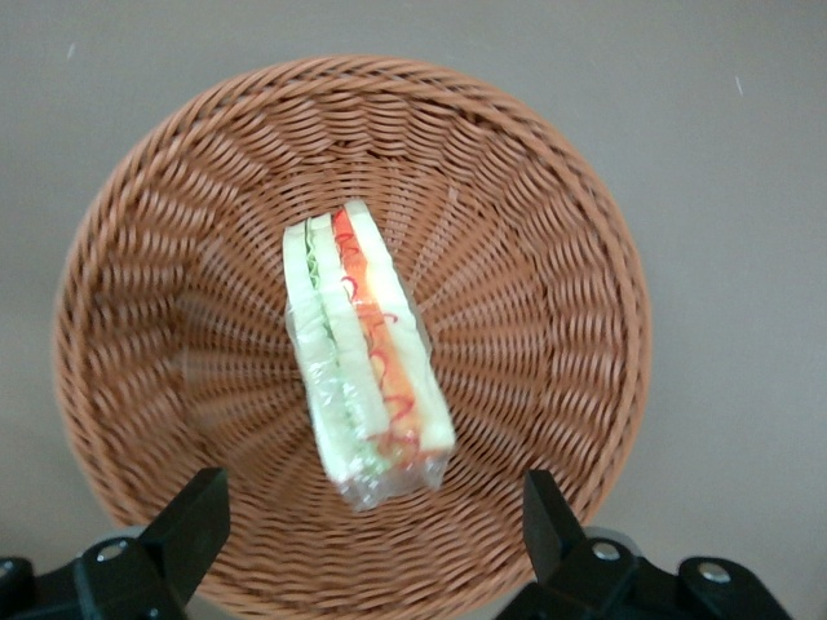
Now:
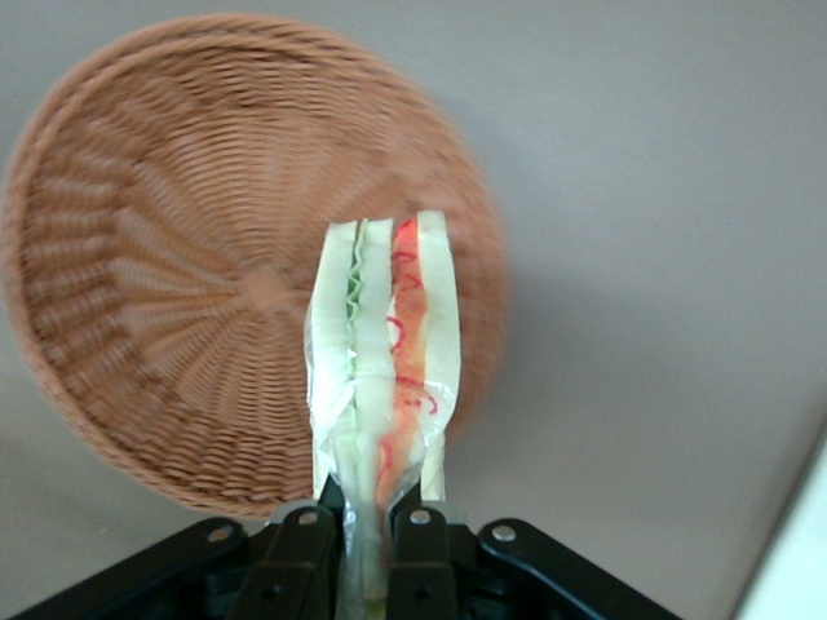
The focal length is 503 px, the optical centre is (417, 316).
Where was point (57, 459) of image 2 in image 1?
[25, 537]
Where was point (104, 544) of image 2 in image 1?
out of view
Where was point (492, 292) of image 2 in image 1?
[634, 390]
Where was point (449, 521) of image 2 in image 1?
on the gripper
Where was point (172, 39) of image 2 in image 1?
[344, 73]
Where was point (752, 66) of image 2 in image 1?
out of view
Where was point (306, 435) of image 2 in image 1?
[373, 526]
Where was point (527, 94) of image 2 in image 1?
[656, 196]
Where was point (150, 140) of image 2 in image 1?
[261, 171]
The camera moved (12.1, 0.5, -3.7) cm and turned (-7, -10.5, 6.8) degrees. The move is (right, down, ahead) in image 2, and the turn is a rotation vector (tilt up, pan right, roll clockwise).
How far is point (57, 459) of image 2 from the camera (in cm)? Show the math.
In image 1: (25, 537)
Lens distortion: small
Corrected for the turn = (25, 537) rotated by (7, 10.5, -6.8) degrees = (189, 481)
Parallax in x = 189 − 57 = 132 px
Pixels from centre = 189 − 417 = -228 px
Depth = (focal length × move right − pixels from centre × move ahead) / parallax = (503 × 12.1 − (-228) × (-3.7)) / 132 = (6086.3 − 843.6) / 132 = 5242.7 / 132 = 39.7 cm
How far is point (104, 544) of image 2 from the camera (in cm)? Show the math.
In image 1: out of view, so can't triangulate
Depth by eye ≈ 40.6 cm
